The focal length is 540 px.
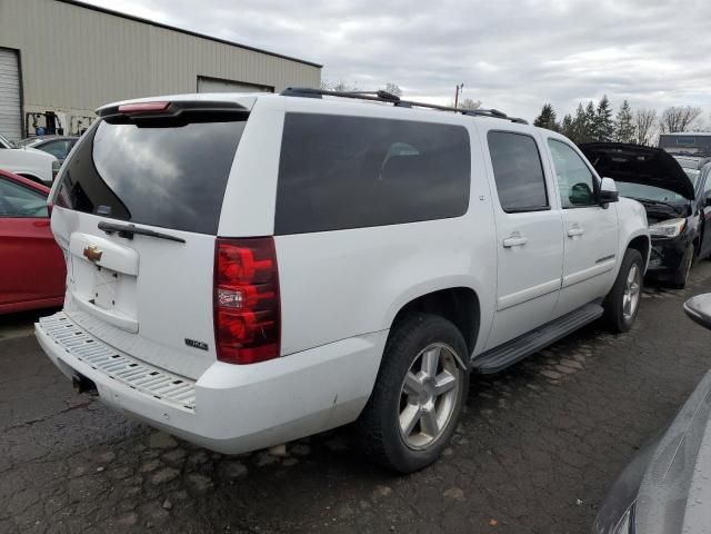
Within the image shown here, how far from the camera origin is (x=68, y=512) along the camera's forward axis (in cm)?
246

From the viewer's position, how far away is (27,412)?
10.9 ft

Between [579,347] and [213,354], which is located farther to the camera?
[579,347]

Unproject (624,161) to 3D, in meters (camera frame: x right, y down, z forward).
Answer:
(3.55, -1.38, 7.12)

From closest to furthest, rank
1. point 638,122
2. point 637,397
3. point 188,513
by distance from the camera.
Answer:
1. point 188,513
2. point 637,397
3. point 638,122

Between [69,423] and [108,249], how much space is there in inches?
54.8

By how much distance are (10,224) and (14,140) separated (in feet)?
64.4

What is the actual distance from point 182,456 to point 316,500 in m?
0.82

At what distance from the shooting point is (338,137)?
7.84ft

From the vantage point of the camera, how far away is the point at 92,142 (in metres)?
2.94

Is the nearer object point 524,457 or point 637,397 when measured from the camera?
point 524,457

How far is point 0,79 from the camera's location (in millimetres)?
20281

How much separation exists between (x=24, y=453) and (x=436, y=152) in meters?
2.72

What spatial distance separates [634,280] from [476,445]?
3193mm

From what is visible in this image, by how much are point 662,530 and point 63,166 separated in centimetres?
334

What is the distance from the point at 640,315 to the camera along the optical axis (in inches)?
239

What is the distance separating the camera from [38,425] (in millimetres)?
3182

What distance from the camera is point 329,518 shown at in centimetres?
248

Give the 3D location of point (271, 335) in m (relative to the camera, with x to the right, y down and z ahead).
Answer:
(-0.32, 0.26, 2.07)

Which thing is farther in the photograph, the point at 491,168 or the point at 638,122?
the point at 638,122

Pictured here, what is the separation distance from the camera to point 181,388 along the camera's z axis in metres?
2.20

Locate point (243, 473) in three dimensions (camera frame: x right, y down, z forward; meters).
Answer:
(-0.58, 1.07, 2.81)

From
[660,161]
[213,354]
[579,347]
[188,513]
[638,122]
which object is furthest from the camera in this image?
[638,122]
